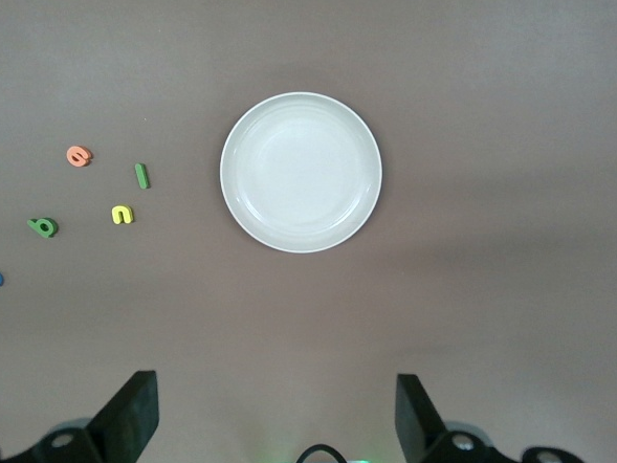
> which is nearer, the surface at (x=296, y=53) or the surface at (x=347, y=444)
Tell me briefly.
The surface at (x=296, y=53) is closer.
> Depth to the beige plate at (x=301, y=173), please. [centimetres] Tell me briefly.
The depth is 51.9 cm.
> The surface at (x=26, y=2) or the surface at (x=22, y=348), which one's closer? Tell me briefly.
the surface at (x=26, y=2)
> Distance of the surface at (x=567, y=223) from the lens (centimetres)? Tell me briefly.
I'd say 54.0 cm.
